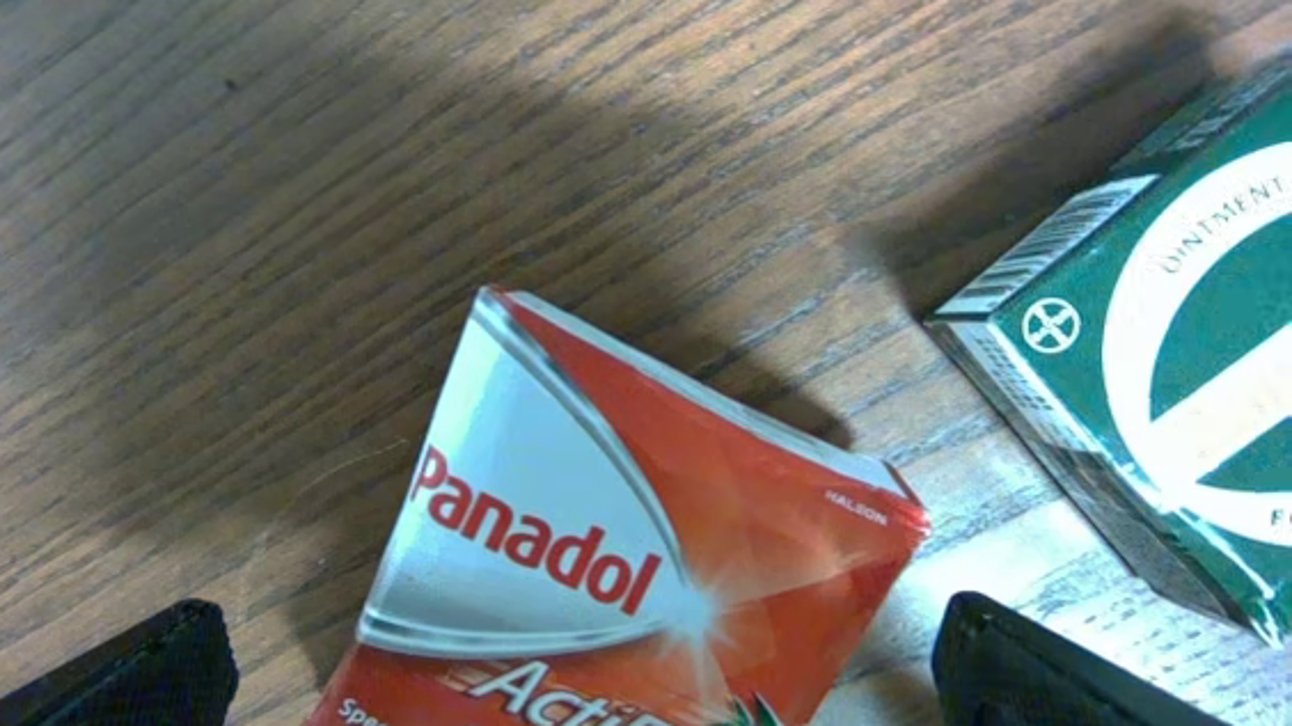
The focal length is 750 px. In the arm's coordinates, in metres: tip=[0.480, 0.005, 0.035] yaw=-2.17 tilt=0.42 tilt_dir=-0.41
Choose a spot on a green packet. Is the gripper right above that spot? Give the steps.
Green packet: at (1116, 335)
Going straight down, the gripper lands at: (564, 609)
Offset right in the picture ≈ 0.077 m
Offset up in the picture ≈ 0.039 m
Picture right, in the arm's axes = (cos(yaw), sin(yaw)) = (cos(-2.17), sin(-2.17)) = (-0.564, -0.826)
Picture up, in the arm's axes = (-sin(yaw), cos(yaw)) = (0.826, -0.564)
Move = offset right * picture right + offset up * picture up = 0.077 * (-0.564, -0.826) + 0.039 * (0.826, -0.564) = (-0.011, -0.086) m
Target = tip + move = (0.480, 0.005) + (-0.011, -0.086) = (0.469, -0.081) m
Length of the move = sqrt((-0.011)^2 + (-0.086)^2) = 0.087 m
Lined up (within 0.02 m)? 0.087 >= 0.02, so no
